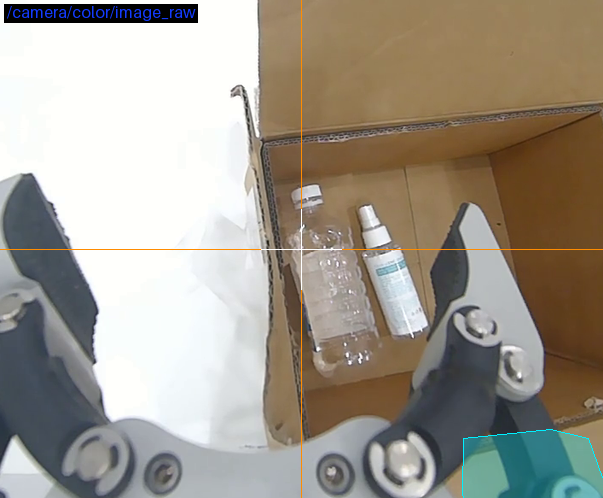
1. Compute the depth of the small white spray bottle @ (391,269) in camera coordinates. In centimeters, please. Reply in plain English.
The small white spray bottle @ (391,269) sits 43.4 centimetres from the camera.
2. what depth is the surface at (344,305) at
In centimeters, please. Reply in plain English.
The picture puts the surface at (344,305) at a depth of 41.5 centimetres.
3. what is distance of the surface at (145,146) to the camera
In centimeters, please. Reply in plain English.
Looking through the camera, the surface at (145,146) is about 41.9 centimetres away.
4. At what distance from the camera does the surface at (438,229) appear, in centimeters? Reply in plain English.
From the lens, the surface at (438,229) is about 48.0 centimetres away.
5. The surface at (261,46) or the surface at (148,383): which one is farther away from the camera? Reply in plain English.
Of the two, the surface at (261,46) and the surface at (148,383), the farther is the surface at (148,383).
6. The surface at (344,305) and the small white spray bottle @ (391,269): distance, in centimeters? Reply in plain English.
Taking depth into account, the surface at (344,305) and the small white spray bottle @ (391,269) are 6.4 centimetres apart.
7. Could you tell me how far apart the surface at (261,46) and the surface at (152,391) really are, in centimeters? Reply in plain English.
The straight-line distance between the surface at (261,46) and the surface at (152,391) is 35.2 centimetres.
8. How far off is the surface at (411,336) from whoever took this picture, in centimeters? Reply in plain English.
The camera sees the surface at (411,336) at a depth of 45.1 centimetres.
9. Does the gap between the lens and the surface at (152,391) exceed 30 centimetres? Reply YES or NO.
YES.
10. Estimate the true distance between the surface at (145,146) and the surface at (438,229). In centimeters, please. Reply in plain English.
The distance from the surface at (145,146) to the surface at (438,229) is 34.1 centimetres.
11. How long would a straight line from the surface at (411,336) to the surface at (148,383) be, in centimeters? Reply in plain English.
The direct distance between the surface at (411,336) and the surface at (148,383) works out to 27.3 centimetres.
